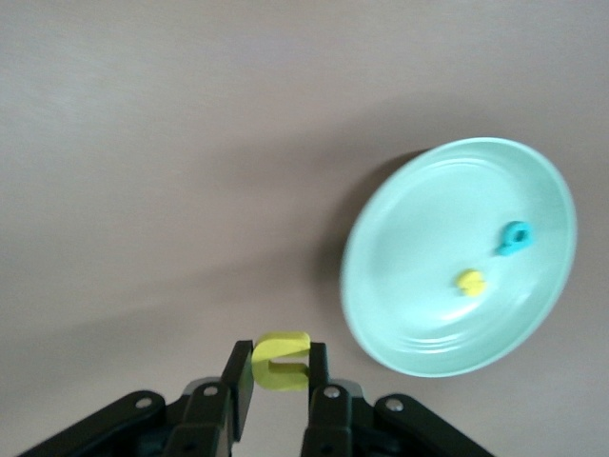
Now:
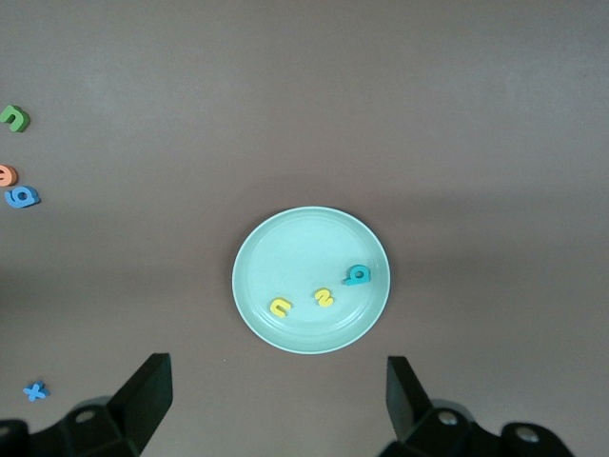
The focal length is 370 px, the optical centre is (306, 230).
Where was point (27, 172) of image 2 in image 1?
out of view
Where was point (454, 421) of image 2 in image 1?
on the gripper
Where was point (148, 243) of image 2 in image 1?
[181, 268]
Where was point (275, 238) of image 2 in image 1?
[393, 209]
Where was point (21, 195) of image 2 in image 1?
out of view
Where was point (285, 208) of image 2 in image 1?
[400, 156]
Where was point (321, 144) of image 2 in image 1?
[446, 34]
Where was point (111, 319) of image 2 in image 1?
hidden
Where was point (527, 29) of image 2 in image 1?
out of view
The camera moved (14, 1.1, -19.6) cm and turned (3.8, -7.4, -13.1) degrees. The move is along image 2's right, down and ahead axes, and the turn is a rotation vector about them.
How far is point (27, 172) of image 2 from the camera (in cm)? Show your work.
Same point in image 1: out of view, so can't triangulate
Depth by eye: about 44.7 cm
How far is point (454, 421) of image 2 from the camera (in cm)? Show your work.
Same point in image 1: it moves with the camera, so can't triangulate
Depth by eye: about 10.2 cm
